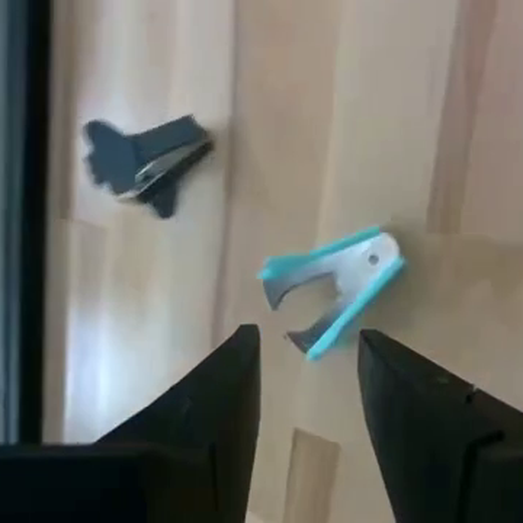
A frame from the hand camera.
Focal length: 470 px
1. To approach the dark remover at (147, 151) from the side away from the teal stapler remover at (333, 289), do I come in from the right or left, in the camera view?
left
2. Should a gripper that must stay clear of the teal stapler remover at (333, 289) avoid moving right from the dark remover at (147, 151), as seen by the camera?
yes
